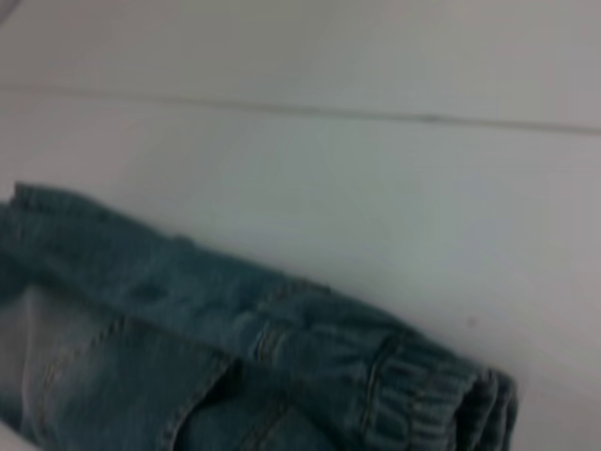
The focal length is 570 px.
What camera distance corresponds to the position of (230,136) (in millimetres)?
488

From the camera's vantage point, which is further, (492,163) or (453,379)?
(492,163)

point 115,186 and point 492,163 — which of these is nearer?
point 492,163

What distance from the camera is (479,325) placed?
1.019ft

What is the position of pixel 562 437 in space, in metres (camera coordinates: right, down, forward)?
(0.119, 0.098, 0.267)

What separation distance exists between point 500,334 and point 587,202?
94 mm

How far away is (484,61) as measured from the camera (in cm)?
42.1

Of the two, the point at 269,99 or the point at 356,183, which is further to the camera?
the point at 269,99

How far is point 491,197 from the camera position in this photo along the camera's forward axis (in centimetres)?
35.3

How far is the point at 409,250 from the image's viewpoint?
1.162 ft

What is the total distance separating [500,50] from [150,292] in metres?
0.301

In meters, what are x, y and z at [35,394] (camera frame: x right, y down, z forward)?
(-0.167, 0.103, 0.353)

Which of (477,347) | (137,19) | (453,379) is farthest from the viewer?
(137,19)

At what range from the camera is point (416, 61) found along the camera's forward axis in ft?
1.476

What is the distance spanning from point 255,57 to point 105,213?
20.1cm

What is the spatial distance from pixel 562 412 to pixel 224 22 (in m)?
0.489

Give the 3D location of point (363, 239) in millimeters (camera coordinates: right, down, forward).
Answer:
(38, 8, 372)

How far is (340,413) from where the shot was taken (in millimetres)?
251

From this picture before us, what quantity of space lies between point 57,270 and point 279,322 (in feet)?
0.709

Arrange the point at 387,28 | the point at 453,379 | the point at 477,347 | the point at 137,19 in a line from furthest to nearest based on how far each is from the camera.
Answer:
the point at 137,19 > the point at 387,28 > the point at 477,347 > the point at 453,379

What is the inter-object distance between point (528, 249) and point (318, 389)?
0.149 metres

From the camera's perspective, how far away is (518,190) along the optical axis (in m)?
0.348

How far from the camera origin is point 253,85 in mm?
515
